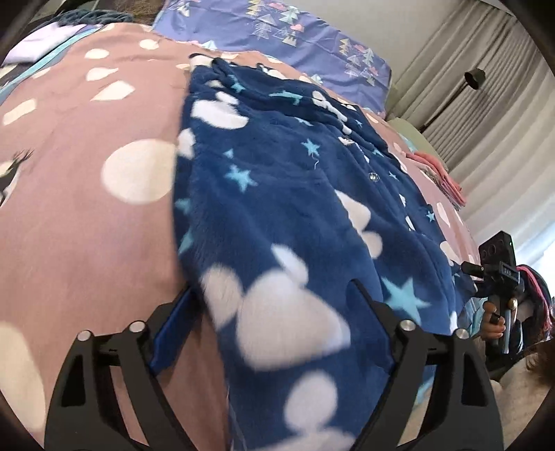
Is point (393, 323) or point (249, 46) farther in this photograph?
point (249, 46)

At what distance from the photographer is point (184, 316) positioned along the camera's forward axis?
87 mm

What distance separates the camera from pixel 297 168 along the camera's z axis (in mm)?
191

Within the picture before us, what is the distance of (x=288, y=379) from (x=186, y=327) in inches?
2.06

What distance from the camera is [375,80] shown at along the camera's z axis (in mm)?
1039

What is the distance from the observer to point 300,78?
63.6cm

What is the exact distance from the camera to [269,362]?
0.076 metres

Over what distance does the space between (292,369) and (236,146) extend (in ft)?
0.541

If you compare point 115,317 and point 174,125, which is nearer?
point 115,317

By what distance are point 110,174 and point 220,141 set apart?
93 millimetres

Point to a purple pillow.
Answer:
(278, 38)

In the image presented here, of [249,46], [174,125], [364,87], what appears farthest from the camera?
[364,87]

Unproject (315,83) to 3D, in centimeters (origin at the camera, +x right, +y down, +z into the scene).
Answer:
(15.5, -56.5, 69.5)

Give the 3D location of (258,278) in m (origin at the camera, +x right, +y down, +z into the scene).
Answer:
(-0.008, 0.023, 0.094)

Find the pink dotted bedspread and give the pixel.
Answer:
(87, 226)

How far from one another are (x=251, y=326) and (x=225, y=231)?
0.159ft

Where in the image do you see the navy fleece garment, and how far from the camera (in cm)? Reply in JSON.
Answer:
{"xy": [278, 194], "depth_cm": 15.6}

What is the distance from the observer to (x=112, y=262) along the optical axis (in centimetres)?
9.1

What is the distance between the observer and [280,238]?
0.134m

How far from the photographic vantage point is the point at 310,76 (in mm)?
938
